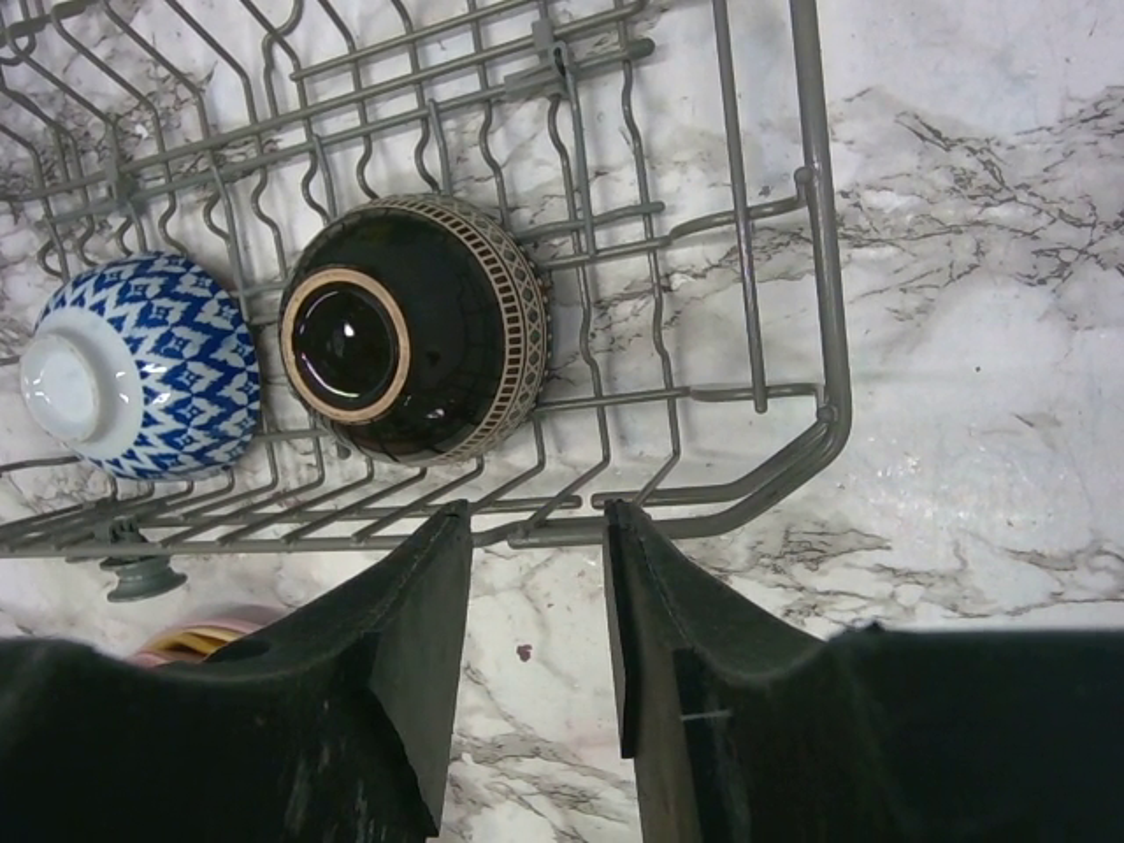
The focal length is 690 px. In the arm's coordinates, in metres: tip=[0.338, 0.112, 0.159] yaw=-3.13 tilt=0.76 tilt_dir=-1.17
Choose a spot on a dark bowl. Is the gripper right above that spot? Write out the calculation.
Dark bowl: pixel (415, 324)
Spot straight below the gripper: (674, 414)
Offset right in the image ≈ -0.073 m
Offset up in the image ≈ 0.040 m
Image right, in the arm's axes = (cos(yaw), sin(yaw)) = (cos(-3.13), sin(-3.13)) = (-1.000, -0.012)
Image up, in the arm's axes = (-sin(yaw), cos(yaw)) = (0.012, -1.000)
Move = offset right · image right + offset up · image up = -0.073 · (-1.000, -0.012) + 0.040 · (0.012, -1.000) = (0.073, -0.039) m
Goal = tip + move = (0.338, 0.112) + (0.073, -0.039) = (0.411, 0.073) m
Distance to move = √(0.073² + (-0.039)²) = 0.083 m
Lined up (within 0.02 m)? 0.083 ≥ 0.02, so no
